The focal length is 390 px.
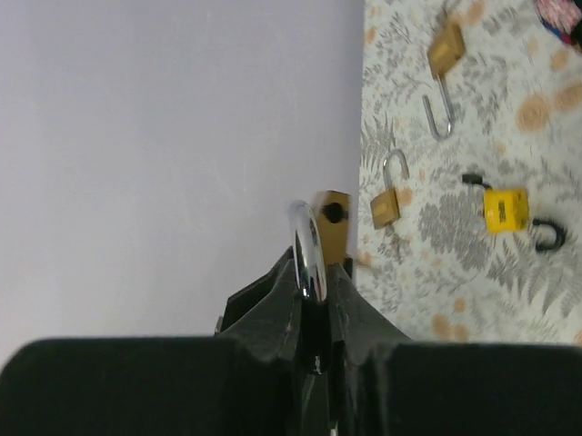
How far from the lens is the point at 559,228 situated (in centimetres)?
35.6

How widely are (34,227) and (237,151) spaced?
0.349 metres

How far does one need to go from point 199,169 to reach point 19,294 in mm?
349

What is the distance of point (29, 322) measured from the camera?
26.24 inches

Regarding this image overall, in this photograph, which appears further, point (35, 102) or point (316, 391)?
point (35, 102)

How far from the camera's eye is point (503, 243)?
16.78 inches

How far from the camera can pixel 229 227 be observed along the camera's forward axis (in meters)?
0.746

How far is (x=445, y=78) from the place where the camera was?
0.512 meters

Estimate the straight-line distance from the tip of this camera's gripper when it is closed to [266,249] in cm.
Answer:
63.0

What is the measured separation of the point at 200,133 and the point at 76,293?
343mm

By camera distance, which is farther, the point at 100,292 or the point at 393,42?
the point at 100,292

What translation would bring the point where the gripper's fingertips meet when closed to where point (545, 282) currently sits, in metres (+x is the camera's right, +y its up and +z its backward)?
(0.247, -0.046, -0.229)

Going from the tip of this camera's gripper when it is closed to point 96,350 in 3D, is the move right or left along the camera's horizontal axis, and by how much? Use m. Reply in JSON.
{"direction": "left", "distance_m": 0.028}

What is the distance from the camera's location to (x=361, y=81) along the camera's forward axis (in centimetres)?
78.7

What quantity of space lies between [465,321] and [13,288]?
686 millimetres

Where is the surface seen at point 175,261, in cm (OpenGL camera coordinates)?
(-20.6, -7.8, -72.5)

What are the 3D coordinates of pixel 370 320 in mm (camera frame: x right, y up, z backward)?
(18, -23, -88)

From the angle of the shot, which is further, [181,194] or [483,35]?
[181,194]

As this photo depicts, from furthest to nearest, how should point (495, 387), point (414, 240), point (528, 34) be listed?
point (414, 240)
point (528, 34)
point (495, 387)

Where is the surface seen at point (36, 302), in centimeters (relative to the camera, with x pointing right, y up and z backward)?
(-41.2, -13.7, -66.6)

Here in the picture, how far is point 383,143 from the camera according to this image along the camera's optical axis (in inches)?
26.26

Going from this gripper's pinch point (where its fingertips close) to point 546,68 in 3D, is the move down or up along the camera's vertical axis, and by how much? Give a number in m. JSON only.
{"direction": "up", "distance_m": 0.168}

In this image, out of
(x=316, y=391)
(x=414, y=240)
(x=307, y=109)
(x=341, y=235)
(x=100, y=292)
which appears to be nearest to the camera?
(x=316, y=391)

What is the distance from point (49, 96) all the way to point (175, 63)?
19.9 cm

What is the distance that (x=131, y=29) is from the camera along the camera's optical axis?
65.4 cm

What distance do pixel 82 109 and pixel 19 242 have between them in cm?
23.3

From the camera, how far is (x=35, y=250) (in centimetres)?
65.5
